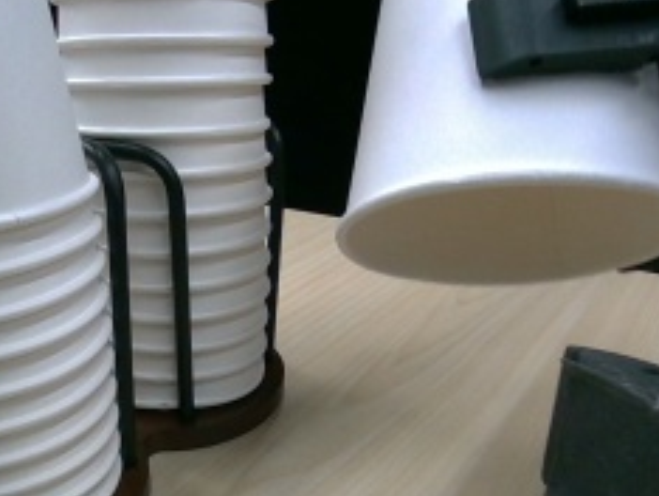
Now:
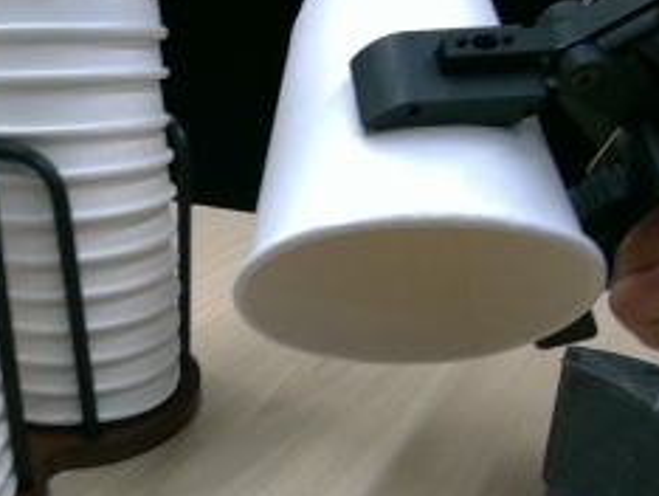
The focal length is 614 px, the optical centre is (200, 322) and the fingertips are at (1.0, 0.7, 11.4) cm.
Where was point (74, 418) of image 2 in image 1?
[170, 403]
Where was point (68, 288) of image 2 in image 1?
[176, 280]
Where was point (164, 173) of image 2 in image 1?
[262, 175]
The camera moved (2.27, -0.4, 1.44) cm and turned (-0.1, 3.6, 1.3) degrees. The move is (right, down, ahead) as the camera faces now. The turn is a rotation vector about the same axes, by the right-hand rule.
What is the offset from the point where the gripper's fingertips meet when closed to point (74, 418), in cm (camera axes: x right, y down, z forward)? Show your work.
Same point in image 1: (170, 403)
Lens distortion: small
Without the rotation = (170, 403) rotated by (0.1, -3.6, -1.3) degrees = (133, 403)
Disparity in x = 133 - 74 = 59 px
Pixels from centre = 133 - 200 = -67 px
Depth = (focal length · move right - pixels from centre · move ahead) / disparity = (614 · 2.27 - (-67) · 1.44) / 59 = (1393.78 - (-96.48)) / 59 = 1490.26 / 59 = 25.3 cm
Right of the camera = (x - centre x) · depth / focal length = (74 - 200) · 25.3 / 614 = -5.2 cm
Down from the camera = (y - centre y) · depth / focal length = (418 - 322) · 25.3 / 614 = 4.0 cm
Offset = (right, down, depth) - fingertips = (-5.2, 4.0, 25.3) - (1.0, 0.7, 11.4) = (-6.2, 3.3, 13.9) cm
Is that point where the fingertips would close? no
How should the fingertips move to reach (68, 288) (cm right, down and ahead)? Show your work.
Same point in image 1: (176, 280)
Lens distortion: small
Without the rotation = (176, 280) rotated by (0.1, -3.6, -1.3) degrees = (136, 280)
Disparity in x = 136 - 68 = 68 px
Pixels from centre = 136 - 200 = -64 px
Depth = (focal length · move right - pixels from centre · move ahead) / disparity = (614 · 2.27 - (-64) · 1.44) / 68 = (1393.78 - (-92.16)) / 68 = 1485.94 / 68 = 21.9 cm
Right of the camera = (x - centre x) · depth / focal length = (68 - 200) · 21.9 / 614 = -4.7 cm
Down from the camera = (y - centre y) · depth / focal length = (288 - 322) · 21.9 / 614 = -1.2 cm
Offset = (right, down, depth) - fingertips = (-4.7, -1.2, 21.9) - (1.0, 0.7, 11.4) = (-5.7, -1.9, 10.5) cm
Is that point where the fingertips would close? no
